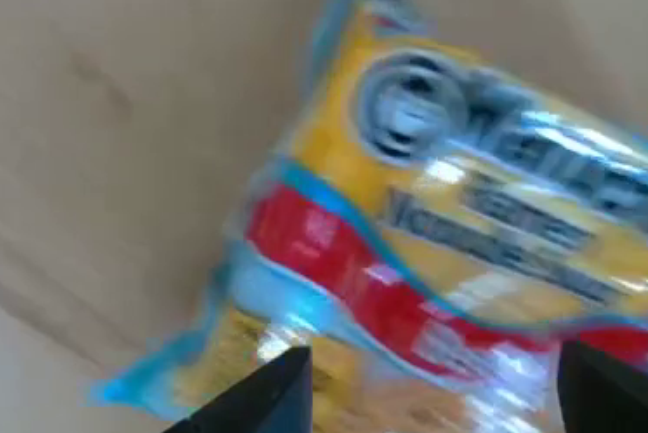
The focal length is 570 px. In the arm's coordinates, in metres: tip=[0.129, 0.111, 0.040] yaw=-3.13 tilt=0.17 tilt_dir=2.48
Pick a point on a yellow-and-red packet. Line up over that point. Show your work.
Yellow-and-red packet: at (495, 310)
Going straight down, the gripper lands at: (416, 317)
Gap right in the picture ≈ 0.019 m
Gap up in the picture ≈ 0.000 m
Picture right, in the arm's axes = (cos(yaw), sin(yaw)) = (cos(-3.13), sin(-3.13)) = (-1.000, -0.012)
Picture up, in the arm's axes = (-sin(yaw), cos(yaw)) = (0.012, -1.000)
Move = gap right * picture right + gap up * picture up = 0.019 * (-1.000, -0.012) + 0.000 * (0.012, -1.000) = (-0.019, 0.000) m
Target = tip + move = (0.129, 0.111) + (-0.019, 0.000) = (0.110, 0.111) m
Length of the move = sqrt((-0.019)^2 + 0.000^2) = 0.019 m
Lined up before the move (within 0.02 m)? 0.019 < 0.02, so yes
